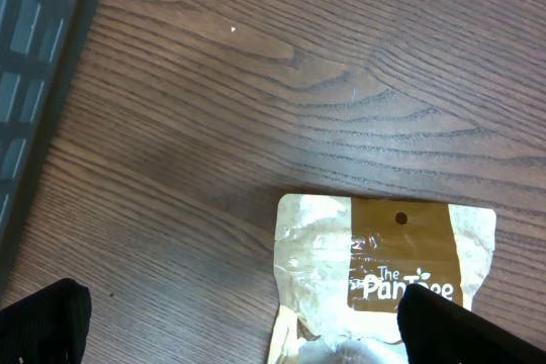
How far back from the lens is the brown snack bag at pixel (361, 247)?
0.19 m.
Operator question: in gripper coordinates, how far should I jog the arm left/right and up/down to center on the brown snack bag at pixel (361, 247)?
0.07 m to the right, then 0.04 m down.
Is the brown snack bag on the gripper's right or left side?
Right.
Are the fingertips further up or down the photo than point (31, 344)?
Up.
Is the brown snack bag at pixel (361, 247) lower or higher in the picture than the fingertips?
Higher.
